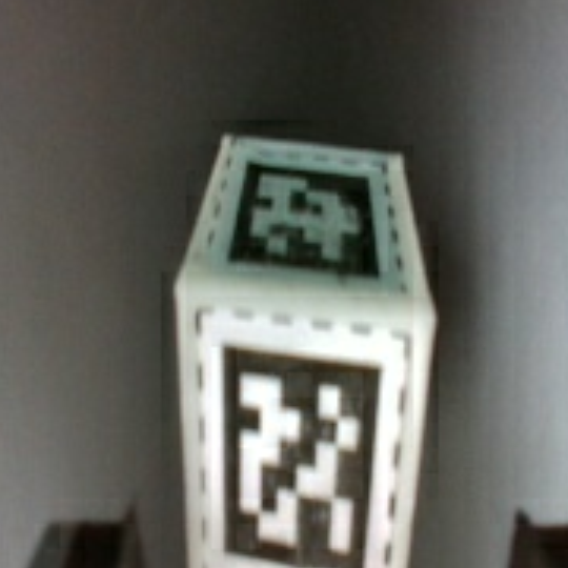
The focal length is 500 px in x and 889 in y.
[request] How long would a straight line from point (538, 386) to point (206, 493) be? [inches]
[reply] The distance is about 2.5 inches.
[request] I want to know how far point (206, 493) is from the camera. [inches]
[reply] Estimated at 2.6 inches.
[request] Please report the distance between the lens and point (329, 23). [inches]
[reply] It's about 3.1 inches away.
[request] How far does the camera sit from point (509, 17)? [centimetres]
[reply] 7.6 centimetres.
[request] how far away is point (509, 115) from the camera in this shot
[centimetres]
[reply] That's 8.0 centimetres.
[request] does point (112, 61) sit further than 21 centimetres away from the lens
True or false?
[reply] False
